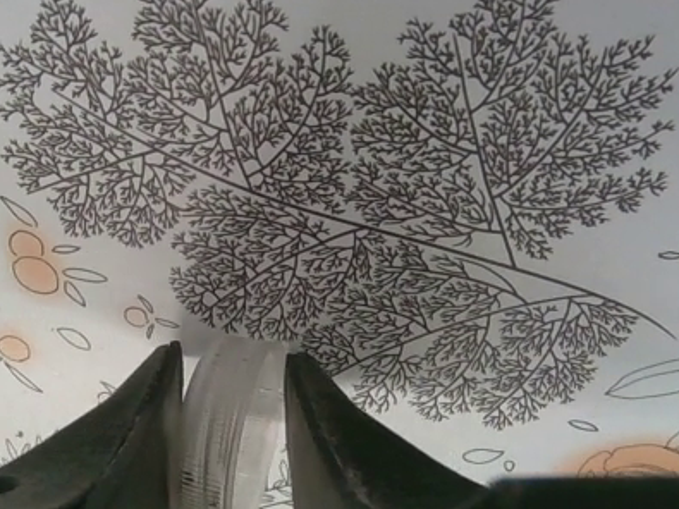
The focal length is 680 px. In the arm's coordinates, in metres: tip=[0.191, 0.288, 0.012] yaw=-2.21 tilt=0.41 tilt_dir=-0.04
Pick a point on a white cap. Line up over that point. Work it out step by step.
White cap: pixel (224, 459)
Going straight down, the gripper lands at: (232, 362)
Gap right in the picture: about 0.003 m
Gap up in the picture: about -0.008 m
Picture right, in the arm's axes = (cos(yaw), sin(yaw)) = (cos(-2.21), sin(-2.21)) = (-0.597, -0.803)
Picture up, in the arm's axes = (-sin(yaw), cos(yaw)) = (0.803, -0.597)
Move = gap right * picture right + gap up * picture up = 0.003 * (-0.597, -0.803) + (-0.008) * (0.803, -0.597) = (-0.008, 0.002) m
New position = tip + move = (0.191, 0.288) + (-0.008, 0.002) = (0.183, 0.290) m
Distance to move = sqrt((-0.008)^2 + 0.002^2) = 0.008 m
Lined up before moving (within 0.02 m)? 0.008 < 0.02, so yes
